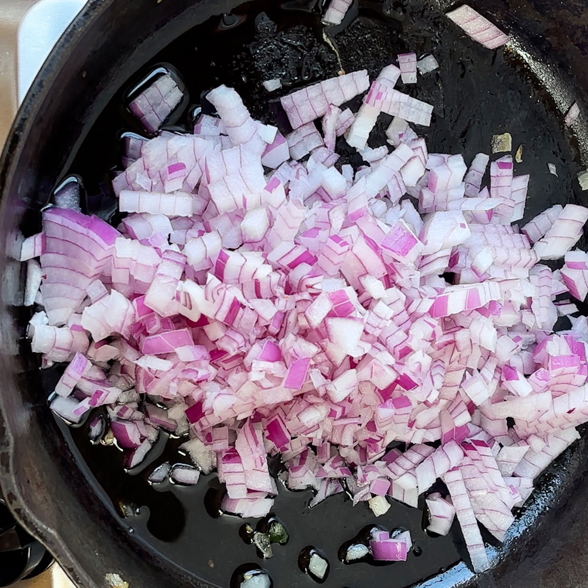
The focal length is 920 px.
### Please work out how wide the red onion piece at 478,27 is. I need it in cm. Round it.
1 cm

